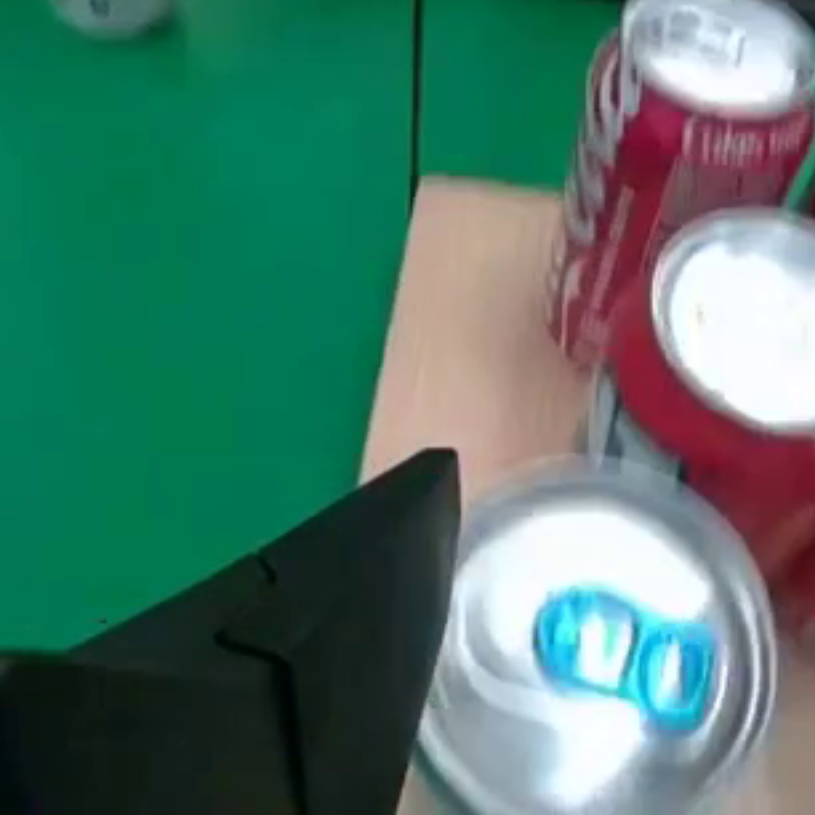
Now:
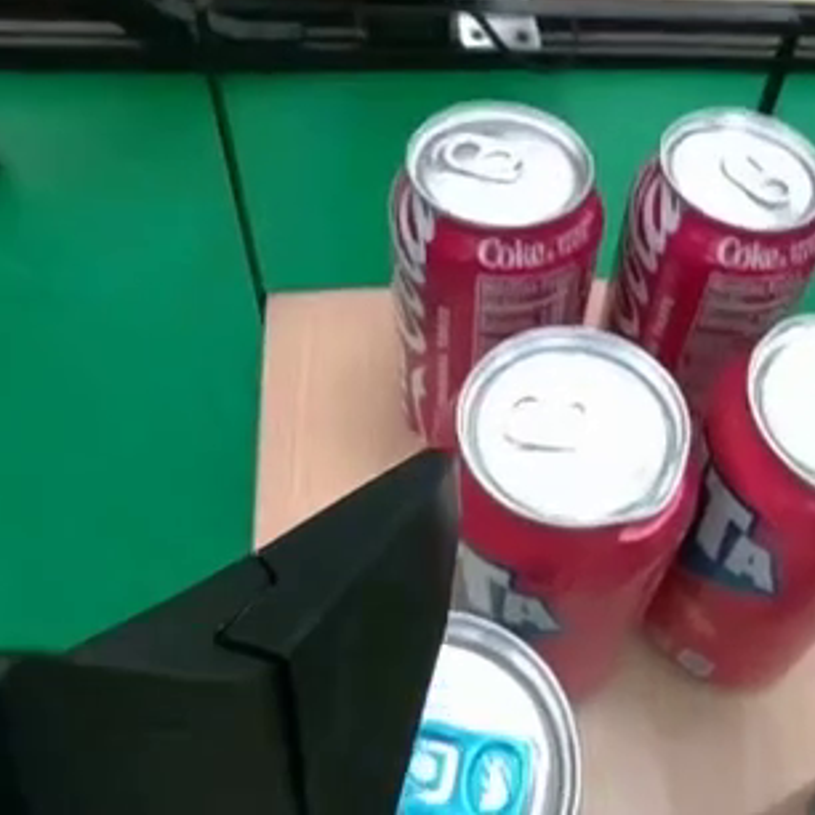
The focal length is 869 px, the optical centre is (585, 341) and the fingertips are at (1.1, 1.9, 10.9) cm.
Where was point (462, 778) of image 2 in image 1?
[634, 659]
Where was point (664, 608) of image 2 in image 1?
[808, 566]
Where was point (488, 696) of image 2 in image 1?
[668, 577]
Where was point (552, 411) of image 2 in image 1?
[755, 301]
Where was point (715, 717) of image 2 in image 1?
out of view
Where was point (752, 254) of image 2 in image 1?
out of view
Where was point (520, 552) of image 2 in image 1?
[702, 445]
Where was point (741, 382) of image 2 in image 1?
out of view
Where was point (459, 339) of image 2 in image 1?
[635, 233]
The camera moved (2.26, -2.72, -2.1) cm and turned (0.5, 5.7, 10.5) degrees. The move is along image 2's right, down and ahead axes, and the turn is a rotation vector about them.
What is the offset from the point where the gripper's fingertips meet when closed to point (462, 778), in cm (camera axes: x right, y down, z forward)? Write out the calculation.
Match in image 1: (634, 659)
Lens distortion: small
Without the rotation = (634, 659) rotated by (-0.5, -5.7, -10.5) degrees = (606, 660)
Parallax in x = 606 - 462 = 144 px
Pixels from centre = 606 - 585 = 21 px
Depth = (focal length * move right - pixels from centre * move ahead) / parallax = (869 * 2.26 - 21 * (-2.1)) / 144 = (1963.94 - (-44.1)) / 144 = 2008.04 / 144 = 13.9 cm
Right of the camera = (x - centre x) * depth / focal length = (462 - 585) * 13.9 / 869 = -2.0 cm
Down from the camera = (y - centre y) * depth / focal length = (778 - 341) * 13.9 / 869 = 7.0 cm
From the fingertips = (right, down, depth) - fingertips = (-2.0, 7.0, 13.9) - (1.1, 1.9, 10.9) = (-3.1, 5.1, 3.0) cm
Is that point where the fingertips would close? no
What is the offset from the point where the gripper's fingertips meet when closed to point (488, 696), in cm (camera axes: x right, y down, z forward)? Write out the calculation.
Match in image 1: (668, 577)
Lens distortion: small
Without the rotation = (668, 577) rotated by (-0.5, -5.7, -10.5) degrees = (624, 572)
Parallax in x = 624 - 488 = 136 px
Pixels from centre = 624 - 585 = 39 px
Depth = (focal length * move right - pixels from centre * move ahead) / parallax = (869 * 2.26 - 39 * (-2.1)) / 136 = (1963.94 - (-81.9)) / 136 = 2045.84 / 136 = 15.0 cm
Right of the camera = (x - centre x) * depth / focal length = (488 - 585) * 15.0 / 869 = -1.7 cm
Down from the camera = (y - centre y) * depth / focal length = (696 - 341) * 15.0 / 869 = 6.1 cm
From the fingertips = (right, down, depth) - fingertips = (-1.7, 6.1, 15.0) - (1.1, 1.9, 10.9) = (-2.8, 4.2, 4.1) cm
Is that point where the fingertips would close? no
